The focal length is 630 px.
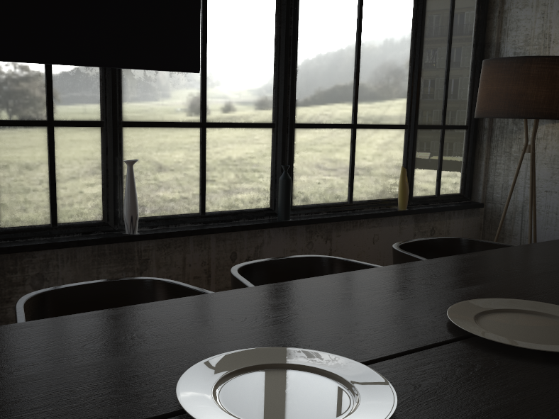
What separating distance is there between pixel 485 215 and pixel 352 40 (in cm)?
190

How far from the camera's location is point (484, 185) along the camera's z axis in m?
5.18

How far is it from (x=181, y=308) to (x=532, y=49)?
3.76 metres

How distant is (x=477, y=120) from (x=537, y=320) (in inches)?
127

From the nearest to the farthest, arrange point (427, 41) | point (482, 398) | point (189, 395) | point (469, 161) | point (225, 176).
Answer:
1. point (189, 395)
2. point (482, 398)
3. point (225, 176)
4. point (427, 41)
5. point (469, 161)

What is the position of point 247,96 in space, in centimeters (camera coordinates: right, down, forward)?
(-20, -69, 387)

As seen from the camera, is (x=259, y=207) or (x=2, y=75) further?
(x=259, y=207)

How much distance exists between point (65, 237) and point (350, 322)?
1.84 meters

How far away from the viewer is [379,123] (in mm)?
4548

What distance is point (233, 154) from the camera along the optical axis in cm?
387

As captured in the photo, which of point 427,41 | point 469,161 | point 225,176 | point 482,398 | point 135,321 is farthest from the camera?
point 469,161

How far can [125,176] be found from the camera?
3482 mm

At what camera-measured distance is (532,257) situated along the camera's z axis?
3162mm

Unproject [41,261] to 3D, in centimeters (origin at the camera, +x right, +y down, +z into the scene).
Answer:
(-122, 27, 317)

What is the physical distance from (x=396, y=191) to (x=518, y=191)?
3.24ft

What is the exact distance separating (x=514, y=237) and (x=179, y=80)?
295 centimetres

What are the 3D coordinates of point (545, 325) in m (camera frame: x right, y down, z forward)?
(0.88, 0.39, 2.12)

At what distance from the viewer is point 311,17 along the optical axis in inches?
160

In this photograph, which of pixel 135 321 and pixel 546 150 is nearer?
pixel 135 321

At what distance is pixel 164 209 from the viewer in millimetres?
3652

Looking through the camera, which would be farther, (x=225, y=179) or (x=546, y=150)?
(x=546, y=150)

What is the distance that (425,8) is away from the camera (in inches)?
181

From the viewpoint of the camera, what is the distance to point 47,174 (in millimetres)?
3231
